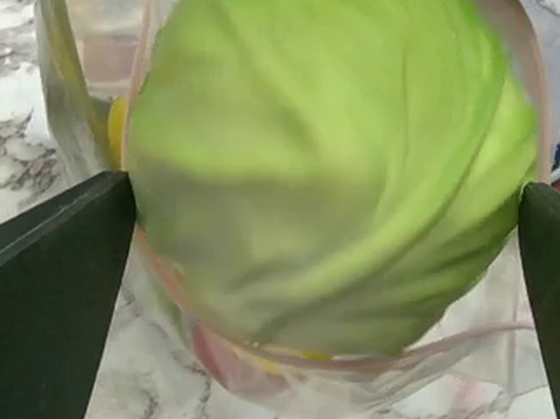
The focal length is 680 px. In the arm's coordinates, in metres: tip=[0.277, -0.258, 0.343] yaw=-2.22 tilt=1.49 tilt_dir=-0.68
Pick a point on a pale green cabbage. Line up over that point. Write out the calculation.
Pale green cabbage: pixel (334, 136)
Where the gripper would land: (319, 200)
Gap right in the picture ≈ -0.008 m (as if seen from straight overhead; perspective puts the point's pixel right of the landing spot)
Gap up in the picture ≈ -0.004 m
Picture right, in the arm's axes = (cos(yaw), sin(yaw)) = (cos(-2.22), sin(-2.22)) = (-0.605, -0.797)
Picture up, in the arm's axes = (-sin(yaw), cos(yaw)) = (0.797, -0.605)
Move = gap right × picture right + gap up × picture up = -0.008 × (-0.605, -0.797) + (-0.004) × (0.797, -0.605) = (0.002, 0.009) m
Target = tip + move = (0.277, -0.258) + (0.002, 0.009) = (0.279, -0.249) m
Distance to move = √(0.002² + 0.009²) = 0.009 m
Lined up already (within 0.02 m)? 0.009 < 0.02, so yes
